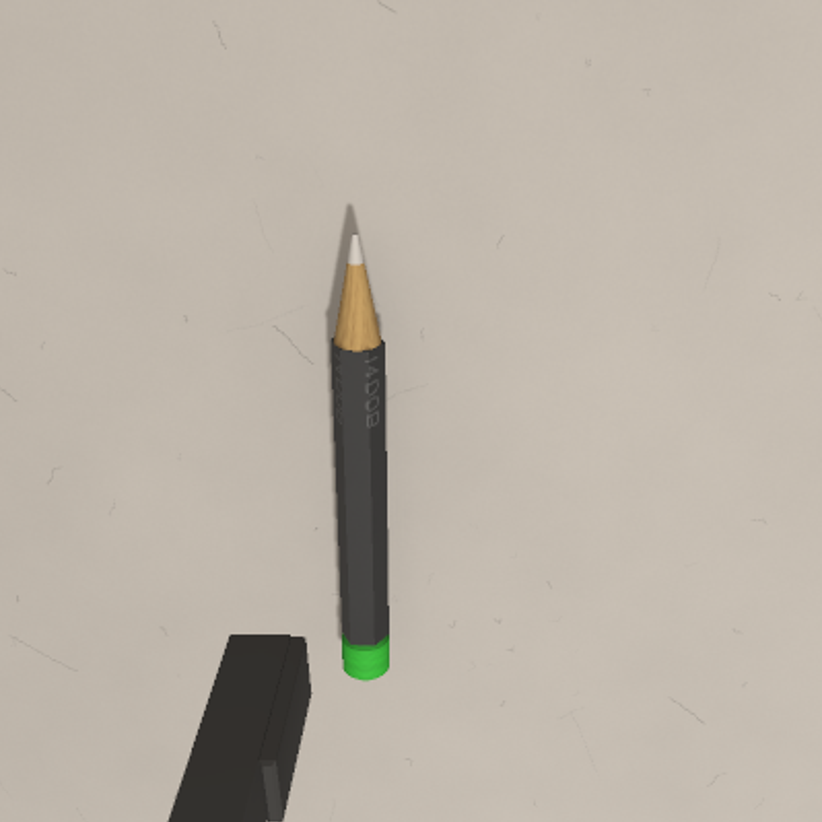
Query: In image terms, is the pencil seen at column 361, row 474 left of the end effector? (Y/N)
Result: Y.
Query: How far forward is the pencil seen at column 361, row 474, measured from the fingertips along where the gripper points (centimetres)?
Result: 9.3 cm.
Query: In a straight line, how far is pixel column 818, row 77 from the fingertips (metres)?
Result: 0.119 m.
